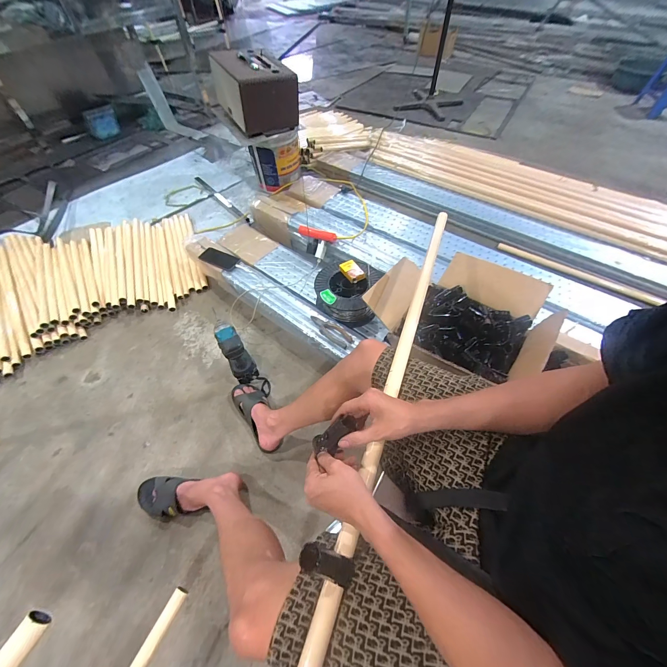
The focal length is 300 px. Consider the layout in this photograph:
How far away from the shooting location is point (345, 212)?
4.810 feet

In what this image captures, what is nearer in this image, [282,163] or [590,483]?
[590,483]

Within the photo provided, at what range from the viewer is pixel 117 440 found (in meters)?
0.931

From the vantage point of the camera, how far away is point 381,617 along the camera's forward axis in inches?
14.26

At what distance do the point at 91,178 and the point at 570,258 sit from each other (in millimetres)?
2605

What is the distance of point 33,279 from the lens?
4.048 feet

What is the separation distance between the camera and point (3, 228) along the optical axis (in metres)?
1.447

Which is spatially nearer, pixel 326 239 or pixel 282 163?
pixel 326 239

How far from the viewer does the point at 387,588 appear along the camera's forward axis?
38.1cm

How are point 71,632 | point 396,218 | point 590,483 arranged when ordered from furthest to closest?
1. point 396,218
2. point 71,632
3. point 590,483

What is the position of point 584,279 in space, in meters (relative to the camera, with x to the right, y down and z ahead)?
(1.002, -0.216, 1.192)

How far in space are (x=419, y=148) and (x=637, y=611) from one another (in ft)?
6.266

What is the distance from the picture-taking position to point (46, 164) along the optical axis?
1922mm

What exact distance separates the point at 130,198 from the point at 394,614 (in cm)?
206.6

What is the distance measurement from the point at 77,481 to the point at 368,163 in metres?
1.835

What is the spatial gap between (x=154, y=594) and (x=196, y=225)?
56.66 inches

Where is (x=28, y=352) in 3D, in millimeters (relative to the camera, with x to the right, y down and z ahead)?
(-1112, 70, 1090)

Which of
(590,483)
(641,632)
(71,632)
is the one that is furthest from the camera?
(71,632)

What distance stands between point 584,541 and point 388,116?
2772mm

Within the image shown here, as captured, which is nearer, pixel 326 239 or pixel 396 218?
pixel 326 239

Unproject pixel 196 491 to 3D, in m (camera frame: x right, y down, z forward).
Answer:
(-0.347, 0.400, 0.758)

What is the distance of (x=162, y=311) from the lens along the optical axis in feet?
3.989

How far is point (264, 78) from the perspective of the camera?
1.211m
